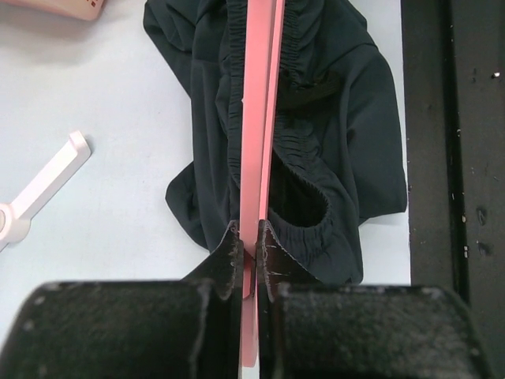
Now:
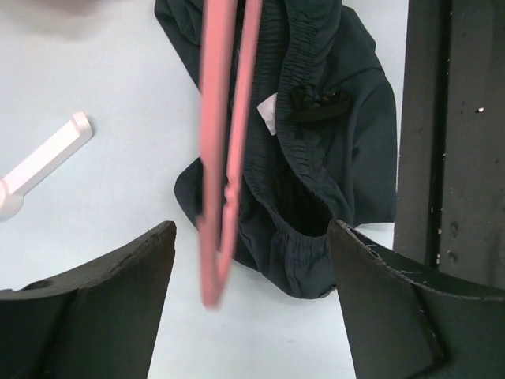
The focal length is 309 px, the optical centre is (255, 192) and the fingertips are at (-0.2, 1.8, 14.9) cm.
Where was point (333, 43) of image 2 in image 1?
[319, 25]
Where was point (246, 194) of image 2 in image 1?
[234, 192]
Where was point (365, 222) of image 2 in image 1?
[373, 215]
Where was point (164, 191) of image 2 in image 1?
[159, 202]
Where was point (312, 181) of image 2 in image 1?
[306, 172]
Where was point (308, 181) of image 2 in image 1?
[300, 171]
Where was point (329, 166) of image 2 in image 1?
[325, 156]
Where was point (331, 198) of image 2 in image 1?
[329, 190]
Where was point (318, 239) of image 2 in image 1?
[311, 229]
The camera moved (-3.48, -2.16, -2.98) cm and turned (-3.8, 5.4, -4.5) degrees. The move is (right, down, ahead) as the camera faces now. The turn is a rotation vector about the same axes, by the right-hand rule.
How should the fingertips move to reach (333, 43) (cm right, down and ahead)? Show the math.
Match in image 1: (319, 25)
Lens distortion: small
Without the rotation = (319, 25) rotated by (3.8, -5.4, 4.5) degrees = (305, 5)
Parallax in y = 5 - 43 = -38 px
Pixels from centre = 5 - 192 = -187 px
Depth = (focal length * move down - pixels from centre * move ahead) / parallax = (309 * (-2.16) - (-187) * (-2.98)) / (-38) = (-667.44 - 557.26) / (-38) = -1224.7 / (-38) = 32.2 cm
Right of the camera: about 8.2 cm
Down from the camera: about -15.6 cm
Offset = (right, down, depth) - fingertips = (8.2, -15.6, 32.2) - (-0.2, 1.8, 14.9) = (8.4, -17.4, 17.3) cm
Between the fingers? no
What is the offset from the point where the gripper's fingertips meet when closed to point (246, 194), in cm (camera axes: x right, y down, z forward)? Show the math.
Match in image 1: (234, 192)
Lens distortion: small
Without the rotation = (234, 192) rotated by (3.8, -5.4, 4.5) degrees = (205, 169)
Parallax in x = 205 - 246 = -41 px
Pixels from centre = 205 - 255 = -50 px
Depth = (focal length * move right - pixels from centre * move ahead) / parallax = (309 * (-3.48) - (-50) * (-2.98)) / (-41) = (-1075.32 - 149) / (-41) = -1224.32 / (-41) = 29.9 cm
Right of the camera = (x - centre x) * depth / focal length = (246 - 255) * 29.9 / 309 = -0.9 cm
Down from the camera = (y - centre y) * depth / focal length = (194 - 192) * 29.9 / 309 = 0.2 cm
Offset = (right, down, depth) - fingertips = (-0.9, 0.2, 29.9) - (-0.2, 1.8, 14.9) = (-0.7, -1.6, 15.0) cm
Between the fingers? no
